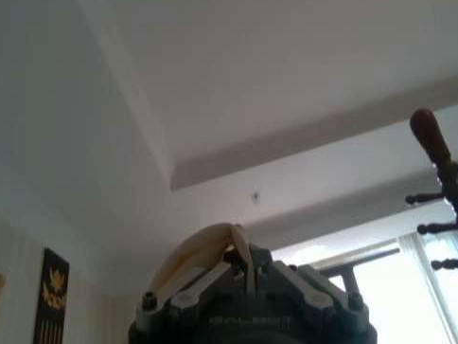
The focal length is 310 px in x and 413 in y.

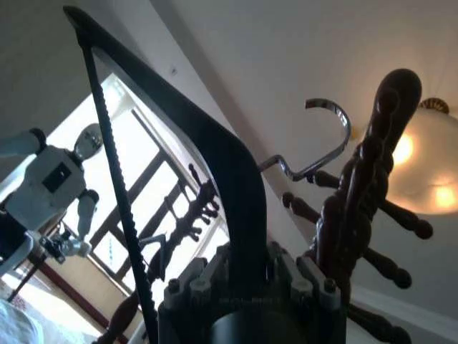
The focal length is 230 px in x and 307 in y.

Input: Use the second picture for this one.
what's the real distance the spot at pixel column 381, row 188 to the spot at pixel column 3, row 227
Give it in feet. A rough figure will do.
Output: About 6 feet.
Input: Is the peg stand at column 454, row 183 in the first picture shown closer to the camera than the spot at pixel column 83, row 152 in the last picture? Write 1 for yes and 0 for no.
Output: 1
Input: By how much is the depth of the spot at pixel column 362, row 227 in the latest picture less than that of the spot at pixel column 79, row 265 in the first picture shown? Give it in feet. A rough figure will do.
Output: 8 feet.
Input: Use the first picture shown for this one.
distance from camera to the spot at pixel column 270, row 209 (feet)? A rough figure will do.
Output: About 10 feet.
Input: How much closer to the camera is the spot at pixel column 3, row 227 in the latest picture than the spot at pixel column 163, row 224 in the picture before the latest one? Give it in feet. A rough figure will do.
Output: 5 feet.
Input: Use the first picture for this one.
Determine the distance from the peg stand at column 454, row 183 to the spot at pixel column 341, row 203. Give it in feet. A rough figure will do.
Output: About 8 feet.
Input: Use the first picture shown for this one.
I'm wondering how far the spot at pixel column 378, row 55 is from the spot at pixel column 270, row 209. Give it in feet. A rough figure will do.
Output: About 5 feet.
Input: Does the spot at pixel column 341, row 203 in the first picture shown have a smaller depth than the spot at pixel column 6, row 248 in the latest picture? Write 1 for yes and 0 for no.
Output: 0
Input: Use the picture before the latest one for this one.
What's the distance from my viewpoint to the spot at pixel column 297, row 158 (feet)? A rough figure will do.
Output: About 9 feet.
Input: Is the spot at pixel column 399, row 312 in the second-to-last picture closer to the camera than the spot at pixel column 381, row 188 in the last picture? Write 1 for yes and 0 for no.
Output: 0
